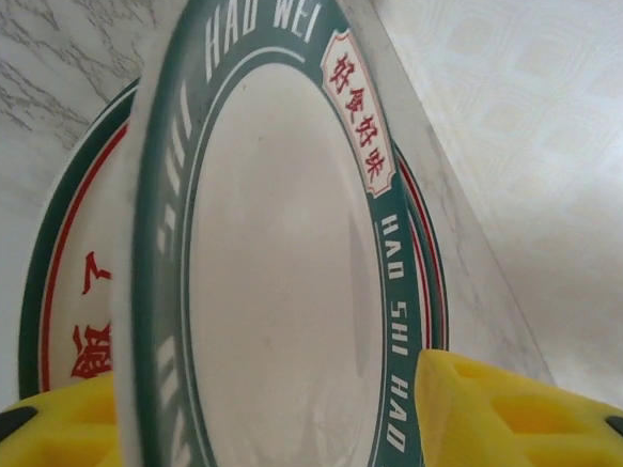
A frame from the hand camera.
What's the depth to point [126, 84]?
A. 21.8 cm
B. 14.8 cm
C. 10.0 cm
B. 14.8 cm
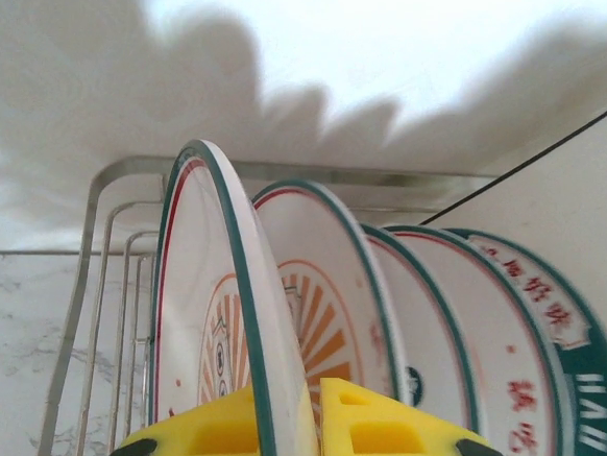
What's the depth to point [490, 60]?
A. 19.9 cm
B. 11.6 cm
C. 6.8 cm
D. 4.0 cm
A. 19.9 cm
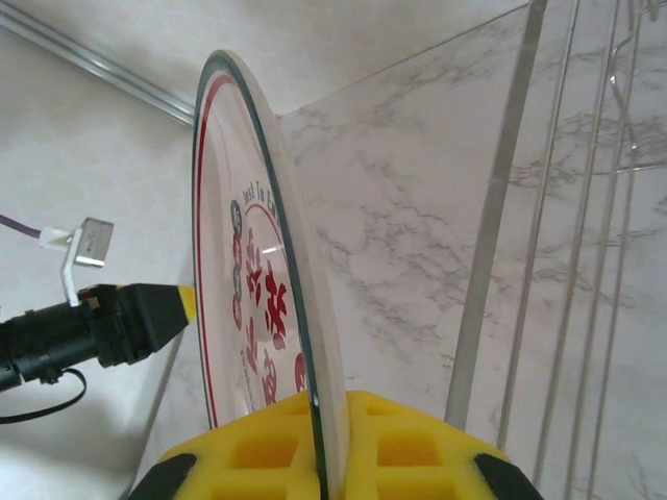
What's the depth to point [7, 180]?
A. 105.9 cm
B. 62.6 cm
B. 62.6 cm
